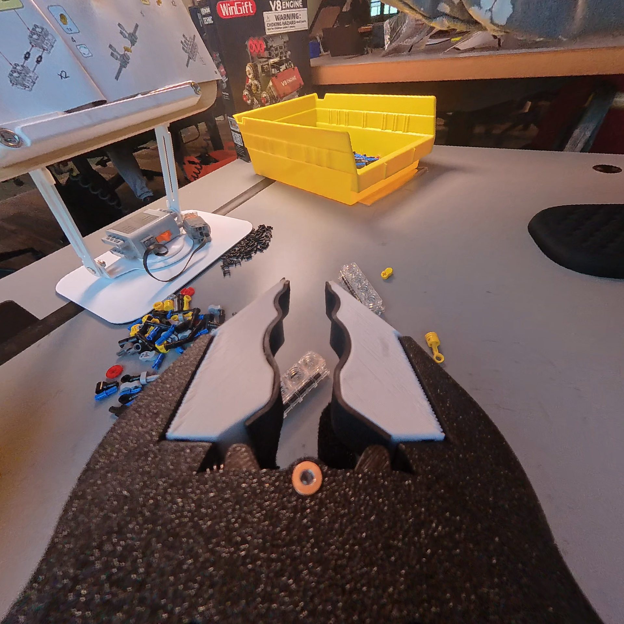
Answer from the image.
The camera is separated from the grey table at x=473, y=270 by 287 millimetres.
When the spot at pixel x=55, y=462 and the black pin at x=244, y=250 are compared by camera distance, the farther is the black pin at x=244, y=250.
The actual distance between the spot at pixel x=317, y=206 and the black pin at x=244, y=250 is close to 152 millimetres.
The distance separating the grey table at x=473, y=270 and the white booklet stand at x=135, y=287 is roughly 389 millimetres.
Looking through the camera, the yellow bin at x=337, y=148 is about 355 millimetres away.
